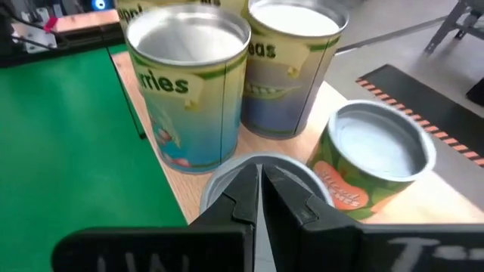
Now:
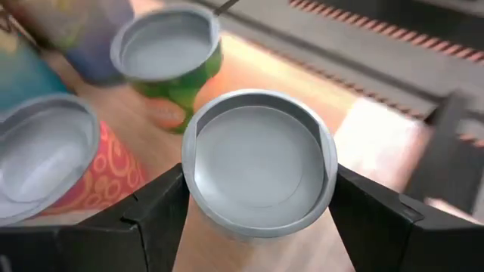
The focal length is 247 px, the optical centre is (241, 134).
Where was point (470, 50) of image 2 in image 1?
out of view
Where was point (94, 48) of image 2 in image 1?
[284, 106]
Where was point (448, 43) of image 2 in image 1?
out of view
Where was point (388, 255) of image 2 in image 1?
on the gripper
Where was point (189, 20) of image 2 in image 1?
[393, 120]
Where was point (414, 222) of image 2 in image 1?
on the gripper
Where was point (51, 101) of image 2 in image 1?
[275, 159]
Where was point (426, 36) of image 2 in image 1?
out of view
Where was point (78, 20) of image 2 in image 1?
[293, 84]
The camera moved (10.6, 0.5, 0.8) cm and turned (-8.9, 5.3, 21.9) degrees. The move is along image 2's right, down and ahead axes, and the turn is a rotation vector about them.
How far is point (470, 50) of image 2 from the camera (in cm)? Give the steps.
Same point in image 1: out of view, so can't triangulate
Estimated depth ≈ 145.1 cm
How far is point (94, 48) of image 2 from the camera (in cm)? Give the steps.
Same point in image 1: (284, 106)
Lens distortion: small
With the camera's turn undone = (284, 106) rotated by (8.9, -5.3, -21.9) degrees = (241, 57)
Shift in x = 241 - 94 = 147 px
Pixels from centre = 241 - 241 = 0 px
Depth = (focal length · move right - pixels from centre · move ahead) / shift = (247 · 10.6 - 0 · 0.8) / 147 = (2618.2 - 0) / 147 = 2618.2 / 147 = 17.8 cm
